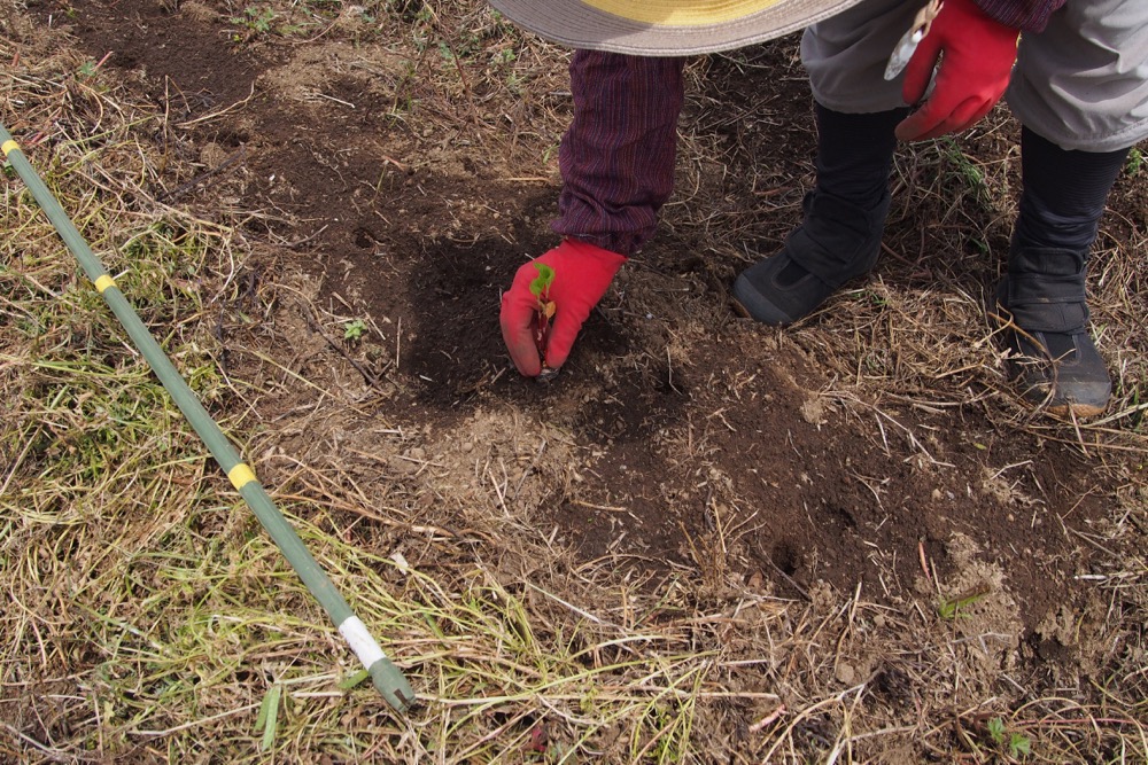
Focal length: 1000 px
Input: Camera-to-striped purple sleeve seen at 618,149 range?
[A] 2 feet [B] 4 feet
Output: [B] 4 feet
Input: Compute the depth of the surface at 183,336 in camera coordinates.
[A] 3 feet [B] 4 feet
Output: [B] 4 feet
Input: Could you estimate how far the black rubber boot seen at 1056,278 is from the camera?
[A] 1 foot [B] 2 feet [C] 4 feet
Output: [C] 4 feet
Input: How much farther from the viewer is the surface at 1145,340 than the surface at 285,614? Round it.
Output: 1 foot
